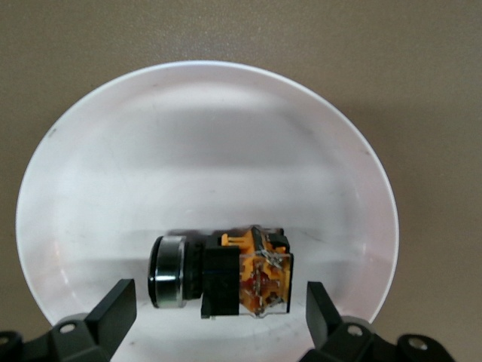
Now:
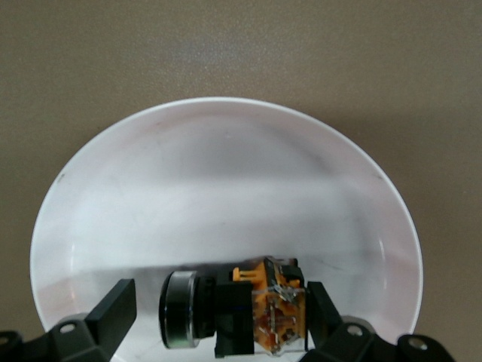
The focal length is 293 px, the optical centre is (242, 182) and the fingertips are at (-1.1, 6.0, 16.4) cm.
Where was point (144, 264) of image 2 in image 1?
[133, 227]
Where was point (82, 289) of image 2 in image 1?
[67, 248]
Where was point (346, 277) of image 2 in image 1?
[326, 249]
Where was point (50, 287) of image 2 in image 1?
[36, 247]
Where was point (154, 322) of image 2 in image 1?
[143, 281]
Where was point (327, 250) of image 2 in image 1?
[312, 222]
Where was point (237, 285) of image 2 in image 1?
[225, 250]
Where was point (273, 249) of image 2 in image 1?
[261, 218]
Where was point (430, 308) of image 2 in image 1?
[401, 282]
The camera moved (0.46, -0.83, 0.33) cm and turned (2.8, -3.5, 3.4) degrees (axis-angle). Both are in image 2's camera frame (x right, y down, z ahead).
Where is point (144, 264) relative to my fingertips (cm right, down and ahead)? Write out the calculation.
Same point in image 1: (133, 227)
Lens distortion: small
Without the rotation = (133, 227) rotated by (-2.8, 3.5, -3.4) degrees = (155, 247)
Shift in y = 247 − 264 = -17 px
Pixels from centre = 247 − 182 = 65 px
Depth = (focal length × move down − pixels from centre × move ahead) ÷ shift = (293 × (-0.83) − 65 × 0.33) ÷ (-17) = (-243.19 − 21.45) ÷ (-17) = -264.64 ÷ (-17) = 15.6 cm
Right of the camera = (x − centre x) × depth ÷ focal length = (144 − 242) × 15.6 ÷ 293 = -5.2 cm
Down from the camera = (y − centre y) × depth ÷ focal length = (264 − 182) × 15.6 ÷ 293 = 4.4 cm
Offset = (right, down, depth) − fingertips = (-5.2, 4.4, 15.6) − (-1.1, 6.0, 16.4) = (-4.1, -1.6, -0.8) cm
Is that point where the fingertips would close? maybe
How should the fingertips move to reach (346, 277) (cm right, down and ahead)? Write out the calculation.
Same point in image 1: (326, 249)
Lens distortion: small
Without the rotation = (326, 249) rotated by (-2.8, 3.5, -3.4) degrees = (351, 260)
Shift in y = 260 − 277 = -17 px
Pixels from centre = 260 − 182 = 78 px
Depth = (focal length × move down − pixels from centre × move ahead) ÷ shift = (293 × (-0.83) − 78 × 0.33) ÷ (-17) = (-243.19 − 25.74) ÷ (-17) = -268.93 ÷ (-17) = 15.8 cm
Right of the camera = (x − centre x) × depth ÷ focal length = (346 − 242) × 15.8 ÷ 293 = 5.6 cm
Down from the camera = (y − centre y) × depth ÷ focal length = (277 − 182) × 15.8 ÷ 293 = 5.1 cm
Offset = (right, down, depth) − fingertips = (5.6, 5.1, 15.8) − (-1.1, 6.0, 16.4) = (6.7, -0.9, -0.6) cm
Is that point where the fingertips would close? no
